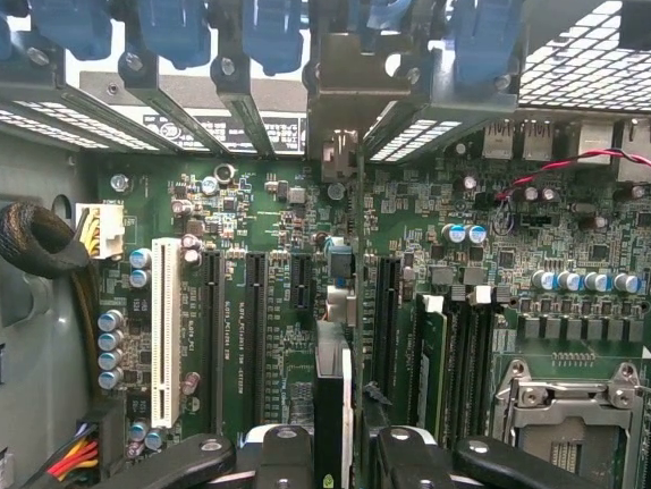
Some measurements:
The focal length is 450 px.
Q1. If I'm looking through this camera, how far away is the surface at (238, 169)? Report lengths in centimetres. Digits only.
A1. 20.8

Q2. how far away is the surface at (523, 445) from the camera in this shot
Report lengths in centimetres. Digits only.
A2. 21.9

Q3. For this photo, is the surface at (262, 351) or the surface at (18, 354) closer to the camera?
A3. surface at (18, 354)

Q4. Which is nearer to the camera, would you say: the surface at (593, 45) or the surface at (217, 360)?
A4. surface at (593, 45)

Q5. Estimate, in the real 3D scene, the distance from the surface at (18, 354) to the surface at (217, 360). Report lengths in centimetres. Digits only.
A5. 8.1

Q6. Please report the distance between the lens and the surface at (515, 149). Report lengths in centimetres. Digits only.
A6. 19.9

